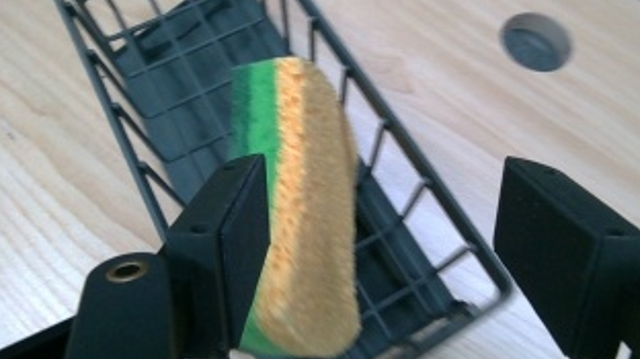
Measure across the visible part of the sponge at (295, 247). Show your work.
True size ≈ 9.1 cm
Opposite edges: (292, 56), (297, 357)
Size in the image = √((297 − 292)² + (357 − 56)²) = 301 px
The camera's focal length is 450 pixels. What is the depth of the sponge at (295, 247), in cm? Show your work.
Depth = focal length × true size ÷ size in the image = 450 × 9.1 ÷ 301 = 13.6 cm
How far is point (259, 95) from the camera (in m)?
0.145
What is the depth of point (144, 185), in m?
0.147
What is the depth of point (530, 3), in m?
0.313
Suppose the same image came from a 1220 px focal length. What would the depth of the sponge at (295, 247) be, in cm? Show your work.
Depth = focal length × true size ÷ size in the image = 1220 × 9.1 ÷ 301 = 36.9 cm
